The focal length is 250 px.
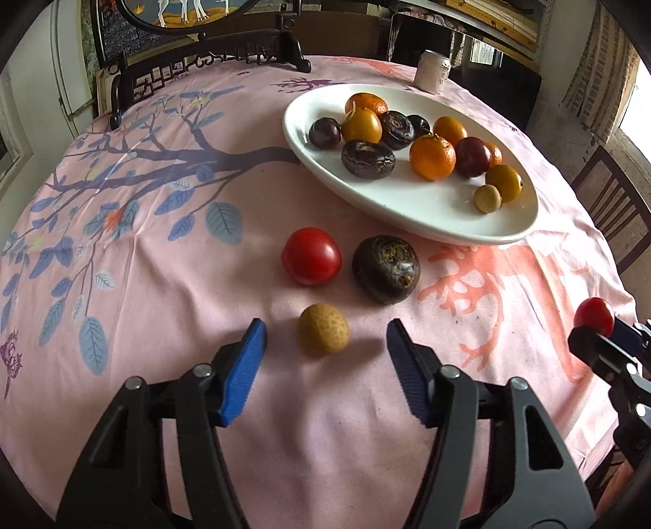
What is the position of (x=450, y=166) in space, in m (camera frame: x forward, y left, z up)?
(0.179, -0.103, 0.076)

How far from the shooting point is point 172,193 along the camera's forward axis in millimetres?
175

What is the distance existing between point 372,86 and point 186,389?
0.34 m

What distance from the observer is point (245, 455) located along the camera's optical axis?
0.283 ft

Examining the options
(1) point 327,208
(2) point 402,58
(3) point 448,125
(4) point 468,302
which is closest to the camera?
(4) point 468,302

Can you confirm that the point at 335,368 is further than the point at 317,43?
No

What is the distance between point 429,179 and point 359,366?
0.523 ft

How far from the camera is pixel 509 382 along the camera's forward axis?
2.45 inches

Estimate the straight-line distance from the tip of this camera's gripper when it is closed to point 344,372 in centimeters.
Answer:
2.8

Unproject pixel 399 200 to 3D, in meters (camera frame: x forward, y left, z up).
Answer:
(0.178, -0.055, 0.043)

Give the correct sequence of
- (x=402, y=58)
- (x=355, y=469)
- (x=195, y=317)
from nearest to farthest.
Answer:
(x=355, y=469)
(x=195, y=317)
(x=402, y=58)

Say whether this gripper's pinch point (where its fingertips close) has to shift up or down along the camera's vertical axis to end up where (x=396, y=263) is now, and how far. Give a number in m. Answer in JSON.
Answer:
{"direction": "up", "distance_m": 0.032}

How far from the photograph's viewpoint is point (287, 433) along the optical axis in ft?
0.31

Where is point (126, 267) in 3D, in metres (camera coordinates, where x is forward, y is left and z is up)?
(0.133, 0.138, -0.006)

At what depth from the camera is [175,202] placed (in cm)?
16.9

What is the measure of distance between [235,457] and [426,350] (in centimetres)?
10.1

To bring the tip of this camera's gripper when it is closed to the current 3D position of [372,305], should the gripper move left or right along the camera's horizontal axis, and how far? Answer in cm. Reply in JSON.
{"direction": "right", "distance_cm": 2.7}

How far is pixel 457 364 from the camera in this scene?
120 millimetres

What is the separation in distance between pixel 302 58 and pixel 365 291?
1.612 ft

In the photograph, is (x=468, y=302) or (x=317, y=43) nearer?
(x=468, y=302)

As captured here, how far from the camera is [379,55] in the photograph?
33.39 inches

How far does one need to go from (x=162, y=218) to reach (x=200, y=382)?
5.67 inches

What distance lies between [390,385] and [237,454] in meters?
0.09

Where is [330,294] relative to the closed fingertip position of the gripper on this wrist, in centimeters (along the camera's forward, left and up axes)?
(0.9, -0.3, 1.5)

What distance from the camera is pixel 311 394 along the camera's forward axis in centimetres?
10.8

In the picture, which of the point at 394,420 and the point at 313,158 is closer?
the point at 394,420

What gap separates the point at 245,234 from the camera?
6.19 inches
